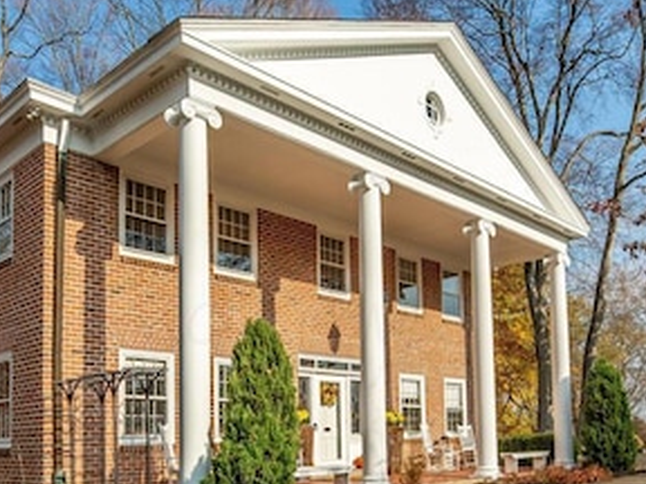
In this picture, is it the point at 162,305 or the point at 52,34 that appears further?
the point at 52,34

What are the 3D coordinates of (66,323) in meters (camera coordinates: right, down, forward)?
(-3.43, 1.11, 10.33)

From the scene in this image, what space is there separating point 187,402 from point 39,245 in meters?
3.49

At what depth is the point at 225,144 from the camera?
11472mm

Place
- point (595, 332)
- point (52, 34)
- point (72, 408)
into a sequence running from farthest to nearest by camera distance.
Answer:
point (52, 34), point (595, 332), point (72, 408)

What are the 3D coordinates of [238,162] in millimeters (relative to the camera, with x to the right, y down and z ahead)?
(-1296, -1194, 12151)

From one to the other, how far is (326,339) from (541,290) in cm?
1116

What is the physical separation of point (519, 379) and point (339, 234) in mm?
16218

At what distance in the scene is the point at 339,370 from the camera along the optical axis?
47.4 ft

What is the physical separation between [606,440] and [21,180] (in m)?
10.4

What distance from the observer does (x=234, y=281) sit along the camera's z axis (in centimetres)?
1287

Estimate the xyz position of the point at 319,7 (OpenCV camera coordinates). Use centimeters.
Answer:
(-13, -882, 3066)

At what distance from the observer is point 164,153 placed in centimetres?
1159

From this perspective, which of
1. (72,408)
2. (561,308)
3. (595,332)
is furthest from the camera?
(595,332)

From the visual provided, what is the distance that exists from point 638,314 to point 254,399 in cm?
3394

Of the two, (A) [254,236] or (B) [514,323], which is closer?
(A) [254,236]

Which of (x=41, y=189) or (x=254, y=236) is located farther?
(x=254, y=236)

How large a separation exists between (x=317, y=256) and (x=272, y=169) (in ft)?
8.53

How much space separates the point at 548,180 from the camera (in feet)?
53.6

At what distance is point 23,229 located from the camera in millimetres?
11037

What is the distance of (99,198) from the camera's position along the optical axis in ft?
36.9

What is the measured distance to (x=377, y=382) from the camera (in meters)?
10.7

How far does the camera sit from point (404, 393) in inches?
626
